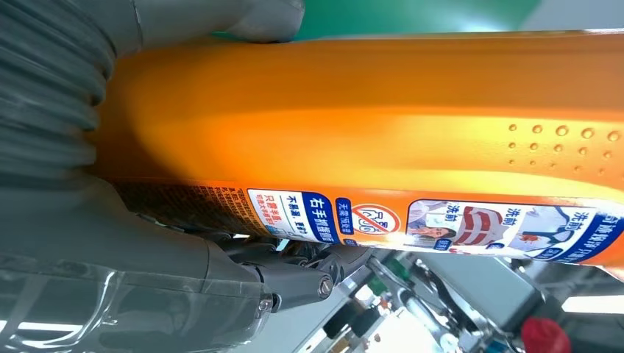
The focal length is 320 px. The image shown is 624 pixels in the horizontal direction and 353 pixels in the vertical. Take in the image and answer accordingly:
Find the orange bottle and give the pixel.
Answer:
(383, 125)

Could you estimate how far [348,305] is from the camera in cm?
225.2
